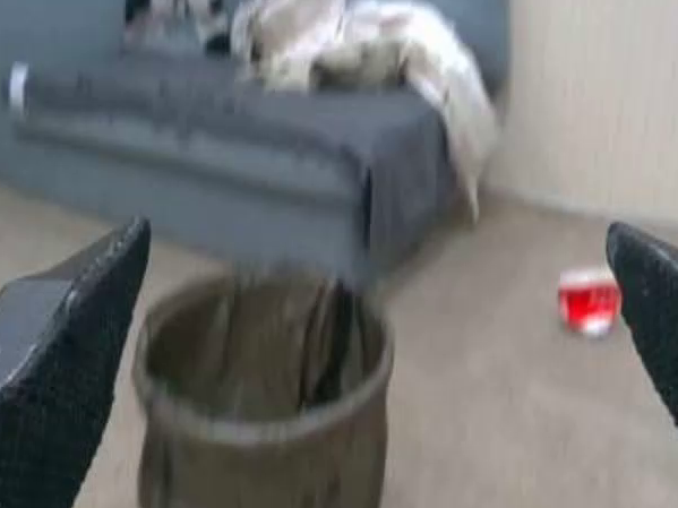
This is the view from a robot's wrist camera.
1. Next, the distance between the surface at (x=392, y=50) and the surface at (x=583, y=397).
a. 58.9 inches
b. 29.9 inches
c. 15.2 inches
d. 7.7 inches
b.
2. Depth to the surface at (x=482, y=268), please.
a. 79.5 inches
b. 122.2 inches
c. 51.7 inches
c.
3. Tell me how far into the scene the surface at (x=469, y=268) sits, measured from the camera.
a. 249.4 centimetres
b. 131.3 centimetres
b.
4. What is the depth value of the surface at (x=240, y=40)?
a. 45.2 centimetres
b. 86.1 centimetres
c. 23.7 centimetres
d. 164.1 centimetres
d.
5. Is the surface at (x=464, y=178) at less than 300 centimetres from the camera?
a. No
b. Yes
b.
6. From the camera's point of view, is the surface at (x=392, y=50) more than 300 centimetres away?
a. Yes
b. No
b.
